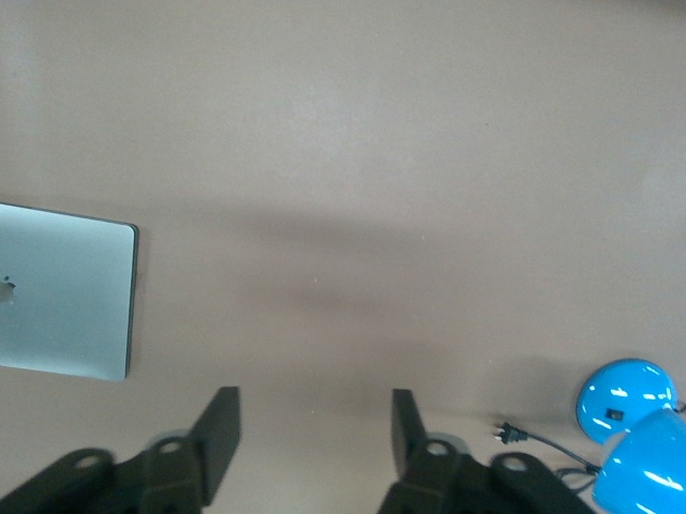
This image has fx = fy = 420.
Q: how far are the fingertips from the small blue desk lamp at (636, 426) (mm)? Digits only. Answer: 351
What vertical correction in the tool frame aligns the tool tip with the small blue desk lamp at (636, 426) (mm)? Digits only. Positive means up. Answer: -114
